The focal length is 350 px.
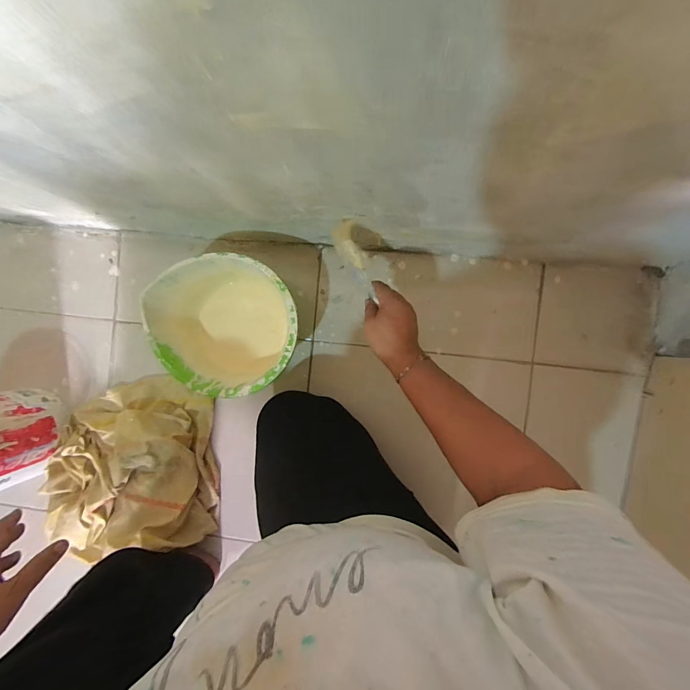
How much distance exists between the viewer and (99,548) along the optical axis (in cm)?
72.1

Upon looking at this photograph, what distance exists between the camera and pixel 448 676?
0.182 metres

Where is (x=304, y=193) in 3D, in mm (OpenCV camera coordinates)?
(-52, -195, 452)

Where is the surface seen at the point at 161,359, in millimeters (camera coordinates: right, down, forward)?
(-294, 23, 564)

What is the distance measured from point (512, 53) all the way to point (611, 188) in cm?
23.0

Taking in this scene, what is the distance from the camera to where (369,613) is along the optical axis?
0.218m

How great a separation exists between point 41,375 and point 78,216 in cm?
37.6

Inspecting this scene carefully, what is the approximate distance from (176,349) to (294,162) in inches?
15.52

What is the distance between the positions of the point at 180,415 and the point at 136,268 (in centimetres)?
32.1

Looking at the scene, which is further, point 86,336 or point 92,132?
point 86,336

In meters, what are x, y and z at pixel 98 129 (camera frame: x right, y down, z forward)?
(-0.237, -0.208, 0.338)

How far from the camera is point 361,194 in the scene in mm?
431

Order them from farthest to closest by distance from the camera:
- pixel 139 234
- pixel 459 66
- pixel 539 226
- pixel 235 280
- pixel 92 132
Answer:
pixel 139 234 > pixel 235 280 > pixel 539 226 > pixel 92 132 > pixel 459 66

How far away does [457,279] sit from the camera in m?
0.639

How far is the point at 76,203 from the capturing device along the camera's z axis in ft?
1.943

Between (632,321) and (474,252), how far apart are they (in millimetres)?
304

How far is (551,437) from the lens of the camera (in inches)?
24.74

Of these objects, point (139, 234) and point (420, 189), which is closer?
point (420, 189)

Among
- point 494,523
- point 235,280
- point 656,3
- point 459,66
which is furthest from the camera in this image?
point 235,280

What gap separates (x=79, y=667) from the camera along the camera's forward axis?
587 mm

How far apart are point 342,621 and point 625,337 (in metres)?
0.672

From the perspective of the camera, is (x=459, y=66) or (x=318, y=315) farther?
(x=318, y=315)

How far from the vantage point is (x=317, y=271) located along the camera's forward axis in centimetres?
67.2
